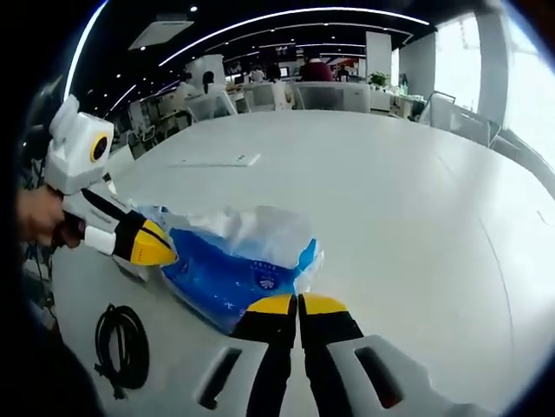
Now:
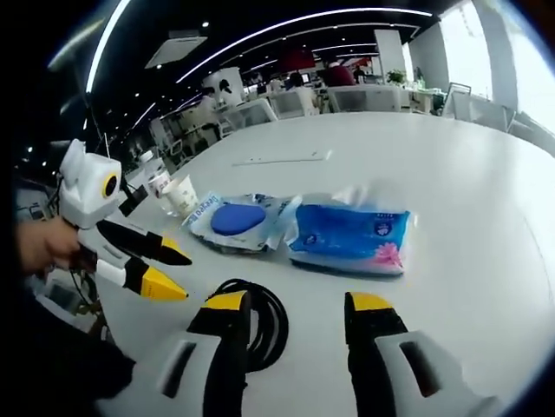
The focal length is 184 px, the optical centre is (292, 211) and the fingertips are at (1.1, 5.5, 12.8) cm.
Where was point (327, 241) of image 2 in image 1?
[192, 277]
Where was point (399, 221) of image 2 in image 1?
[289, 276]
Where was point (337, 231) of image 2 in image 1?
[205, 268]
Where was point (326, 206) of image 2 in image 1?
[199, 235]
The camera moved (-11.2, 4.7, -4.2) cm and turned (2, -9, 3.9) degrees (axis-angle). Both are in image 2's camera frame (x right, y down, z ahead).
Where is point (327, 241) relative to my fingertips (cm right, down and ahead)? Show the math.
Match in image 1: (192, 277)
Lens distortion: too large to triangulate
Depth ~ 21.0 cm
Right of the camera = (x - centre x) * depth / focal length = (327 - 292) * 21.0 / 184 = 4.0 cm
Down from the camera = (y - centre y) * depth / focal length = (241 - 211) * 21.0 / 184 = 3.4 cm
From the fingertips = (right, down, depth) - fingertips = (4.0, 3.4, 21.0) - (1.1, 5.5, 12.8) = (2.9, -2.1, 8.2) cm
Between the fingers? no
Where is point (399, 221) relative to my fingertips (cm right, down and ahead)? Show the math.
Match in image 1: (289, 276)
Lens distortion: too large to triangulate
Depth ~ 18.4 cm
Right of the camera ~ 12.1 cm
Down from the camera ~ 1.1 cm
From the fingertips = (right, down, depth) - fingertips = (12.1, 1.1, 18.4) - (1.1, 5.5, 12.8) = (11.0, -4.4, 5.6) cm
Between the fingers? no
